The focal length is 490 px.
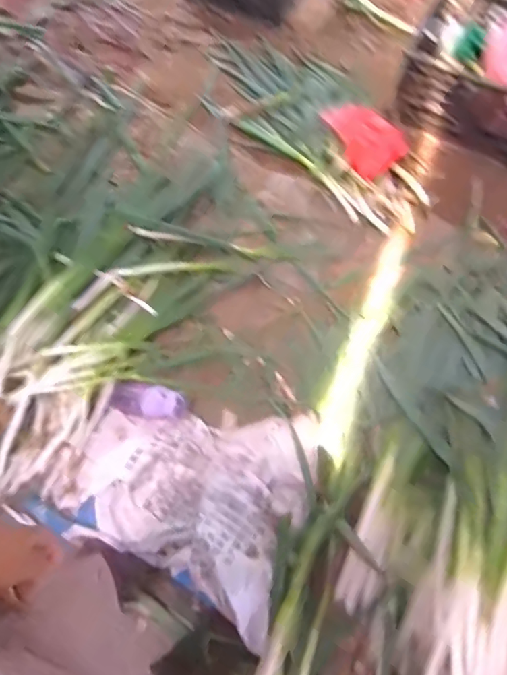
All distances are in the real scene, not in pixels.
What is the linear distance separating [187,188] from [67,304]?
1.827 feet

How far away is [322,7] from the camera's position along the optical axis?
2.053m

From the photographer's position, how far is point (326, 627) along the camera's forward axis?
1077 mm

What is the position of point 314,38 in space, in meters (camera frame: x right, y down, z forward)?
(0.266, -1.301, 2.149)

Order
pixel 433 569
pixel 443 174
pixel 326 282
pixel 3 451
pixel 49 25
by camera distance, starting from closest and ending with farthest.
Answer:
1. pixel 433 569
2. pixel 3 451
3. pixel 326 282
4. pixel 443 174
5. pixel 49 25

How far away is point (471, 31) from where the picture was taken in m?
1.581

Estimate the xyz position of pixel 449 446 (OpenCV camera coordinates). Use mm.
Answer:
(426, 238, 1073)

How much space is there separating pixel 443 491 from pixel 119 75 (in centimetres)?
167.9

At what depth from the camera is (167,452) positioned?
123.5 cm

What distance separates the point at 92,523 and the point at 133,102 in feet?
4.520

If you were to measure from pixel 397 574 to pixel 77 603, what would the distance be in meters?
0.690

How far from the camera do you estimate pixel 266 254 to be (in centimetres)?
147.3

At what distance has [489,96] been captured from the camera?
4.953 ft

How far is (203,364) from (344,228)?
61.1 centimetres

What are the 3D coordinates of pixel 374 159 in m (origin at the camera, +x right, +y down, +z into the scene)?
(0.391, -0.576, 1.594)

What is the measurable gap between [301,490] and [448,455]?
13.51 inches

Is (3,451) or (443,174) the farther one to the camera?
(443,174)

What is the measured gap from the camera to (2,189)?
148.0cm

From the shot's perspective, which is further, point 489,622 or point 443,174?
point 443,174

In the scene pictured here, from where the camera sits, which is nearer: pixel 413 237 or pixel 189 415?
pixel 189 415

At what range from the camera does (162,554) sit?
3.718 ft

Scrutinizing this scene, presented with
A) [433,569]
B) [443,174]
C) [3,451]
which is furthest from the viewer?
[443,174]

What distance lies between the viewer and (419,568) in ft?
3.467
